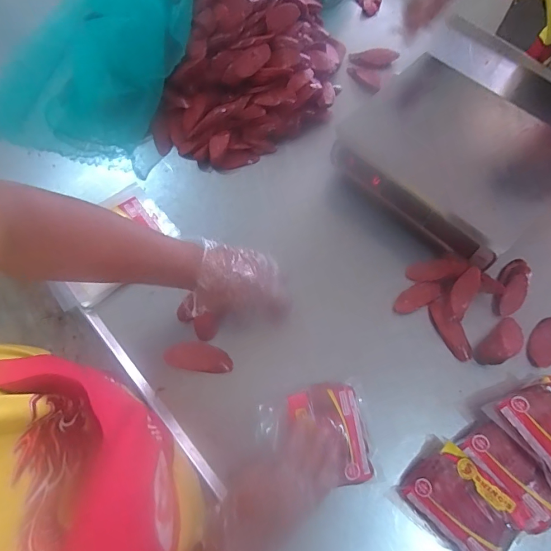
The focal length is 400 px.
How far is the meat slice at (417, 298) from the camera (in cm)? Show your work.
Edge pixels: (392, 309), (440, 285)
Actual size: about 9.2 cm
Size in pixels = sqrt((440 - 392)^2 + (309 - 285)^2) = 54 px
Depth = focal length * actual size / size in pixels = 400 * 9.2 / 54 = 68.1 cm
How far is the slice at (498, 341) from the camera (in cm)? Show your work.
Edge pixels: (518, 323), (478, 363)
Actual size: about 9.0 cm
Size in pixels = sqrt((518 - 478)^2 + (363 - 323)^2) = 57 px
Depth = focal length * actual size / size in pixels = 400 * 9.0 / 57 = 63.2 cm
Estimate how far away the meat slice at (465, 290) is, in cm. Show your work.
Edge pixels: (479, 269), (451, 314)
Actual size: about 8.8 cm
Size in pixels = sqrt((479 - 451)^2 + (314 - 269)^2) = 53 px
Depth = focal length * actual size / size in pixels = 400 * 8.8 / 53 = 66.4 cm
